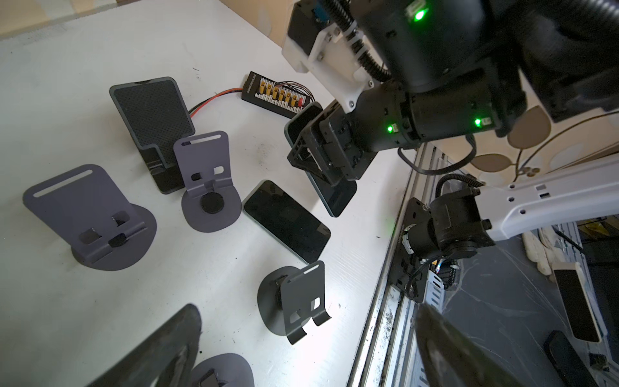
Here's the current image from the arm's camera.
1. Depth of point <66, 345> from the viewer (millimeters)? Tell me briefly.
In this image, the depth of point <66, 345> is roughly 225 millimeters.
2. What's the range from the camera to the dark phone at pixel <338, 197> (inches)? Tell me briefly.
Looking through the camera, the dark phone at pixel <338, 197> is about 12.6 inches away.
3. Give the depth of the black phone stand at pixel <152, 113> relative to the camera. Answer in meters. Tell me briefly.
From the lens, the black phone stand at pixel <152, 113> is about 0.256 meters away.
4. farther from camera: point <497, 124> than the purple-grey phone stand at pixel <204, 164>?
no
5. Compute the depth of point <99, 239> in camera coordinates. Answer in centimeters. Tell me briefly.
The estimated depth of point <99, 239> from the camera is 22.7 centimeters.
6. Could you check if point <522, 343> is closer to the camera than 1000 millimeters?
yes
